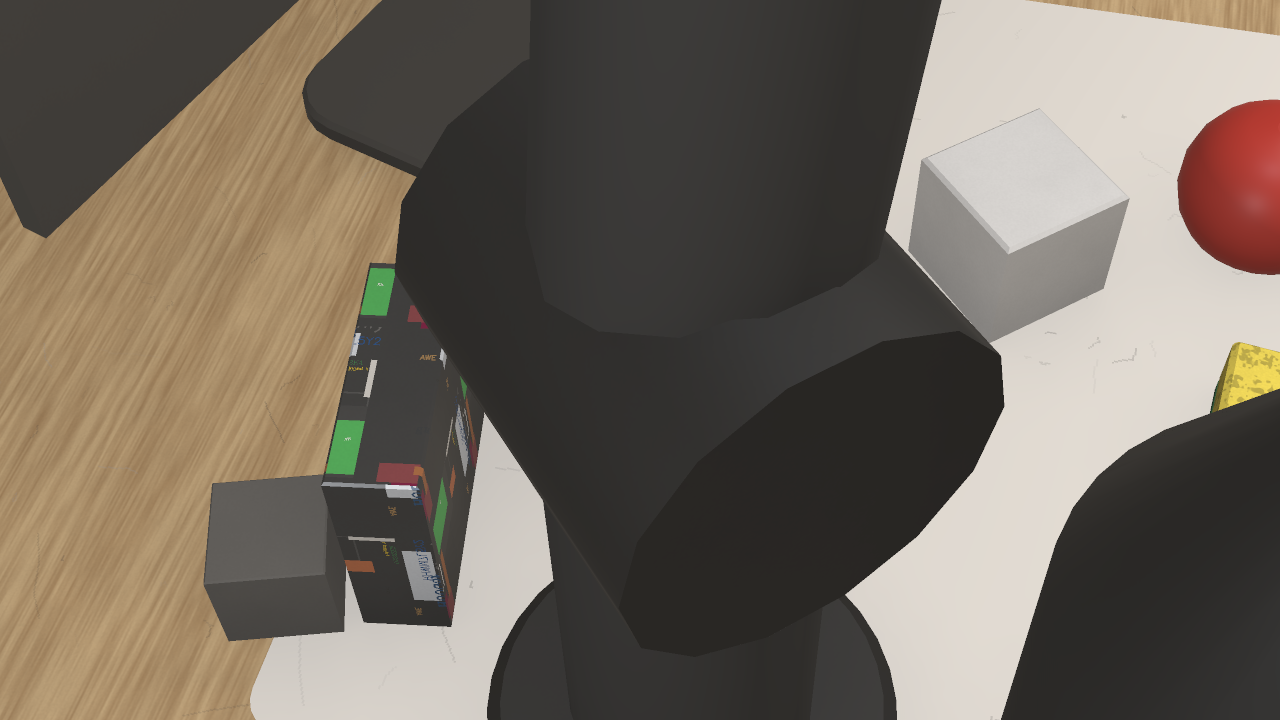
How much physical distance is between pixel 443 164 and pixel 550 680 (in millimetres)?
190

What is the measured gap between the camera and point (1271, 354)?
55.1 cm

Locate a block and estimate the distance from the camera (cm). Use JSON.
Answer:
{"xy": [1015, 224], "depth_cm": 55.8}

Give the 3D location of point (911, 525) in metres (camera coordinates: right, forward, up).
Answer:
(0.055, 0.351, -0.034)

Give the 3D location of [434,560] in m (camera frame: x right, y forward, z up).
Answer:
(-0.059, 0.497, -0.058)

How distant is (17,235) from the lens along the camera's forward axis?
2.085 feet

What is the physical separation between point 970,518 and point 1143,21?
25.2 centimetres

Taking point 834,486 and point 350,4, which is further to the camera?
point 350,4

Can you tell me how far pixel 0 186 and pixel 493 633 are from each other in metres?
0.28

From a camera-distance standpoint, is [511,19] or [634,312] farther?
[511,19]

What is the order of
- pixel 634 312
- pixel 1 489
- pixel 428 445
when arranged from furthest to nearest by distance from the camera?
pixel 1 489 → pixel 428 445 → pixel 634 312

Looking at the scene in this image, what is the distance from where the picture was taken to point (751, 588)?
0.33 metres

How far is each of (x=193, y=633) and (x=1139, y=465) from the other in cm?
34.9

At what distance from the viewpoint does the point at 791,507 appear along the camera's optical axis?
31.7 cm

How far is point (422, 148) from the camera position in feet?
2.10

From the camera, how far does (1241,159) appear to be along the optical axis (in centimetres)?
57.0

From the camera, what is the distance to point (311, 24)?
70.3 cm

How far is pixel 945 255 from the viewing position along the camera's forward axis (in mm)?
591
